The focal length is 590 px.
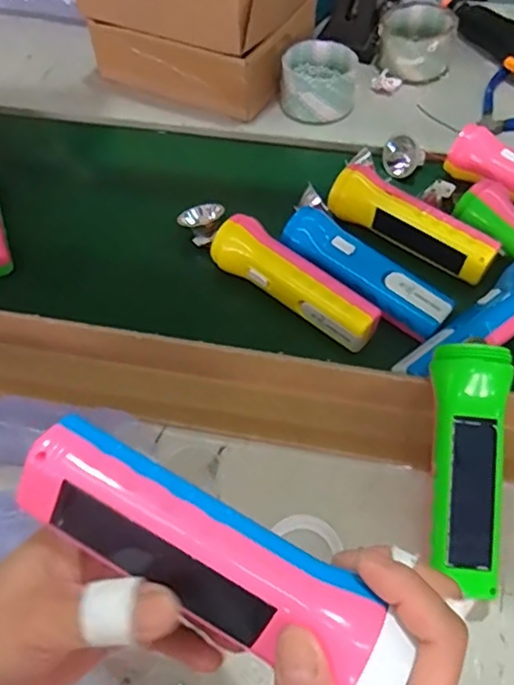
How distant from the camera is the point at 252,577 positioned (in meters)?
0.218

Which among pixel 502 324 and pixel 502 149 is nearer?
pixel 502 324

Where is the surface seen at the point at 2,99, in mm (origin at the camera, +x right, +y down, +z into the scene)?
(-303, -289, 714)

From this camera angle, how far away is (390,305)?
0.500 meters

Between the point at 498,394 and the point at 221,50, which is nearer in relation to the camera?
the point at 498,394

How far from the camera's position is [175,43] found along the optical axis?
0.656m

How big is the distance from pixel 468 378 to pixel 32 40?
723mm

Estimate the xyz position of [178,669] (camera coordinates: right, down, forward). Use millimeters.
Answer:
(-50, 206, 369)

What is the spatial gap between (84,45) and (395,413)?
0.621 meters

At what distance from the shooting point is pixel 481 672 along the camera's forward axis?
361mm

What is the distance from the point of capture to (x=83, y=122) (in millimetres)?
701

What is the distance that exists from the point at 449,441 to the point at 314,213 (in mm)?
244

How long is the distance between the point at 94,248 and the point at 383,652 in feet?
1.654

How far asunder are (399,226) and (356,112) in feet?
0.657

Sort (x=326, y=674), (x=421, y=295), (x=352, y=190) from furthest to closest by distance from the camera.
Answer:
1. (x=352, y=190)
2. (x=421, y=295)
3. (x=326, y=674)

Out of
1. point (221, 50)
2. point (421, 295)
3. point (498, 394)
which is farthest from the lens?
point (221, 50)

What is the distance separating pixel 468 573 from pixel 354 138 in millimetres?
484

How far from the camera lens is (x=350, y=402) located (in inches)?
17.34

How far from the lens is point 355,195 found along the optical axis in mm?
553

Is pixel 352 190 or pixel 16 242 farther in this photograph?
pixel 16 242

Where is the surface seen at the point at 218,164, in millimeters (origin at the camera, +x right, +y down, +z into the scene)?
(-42, -194, 652)

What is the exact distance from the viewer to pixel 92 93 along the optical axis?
716 mm

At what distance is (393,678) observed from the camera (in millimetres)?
204
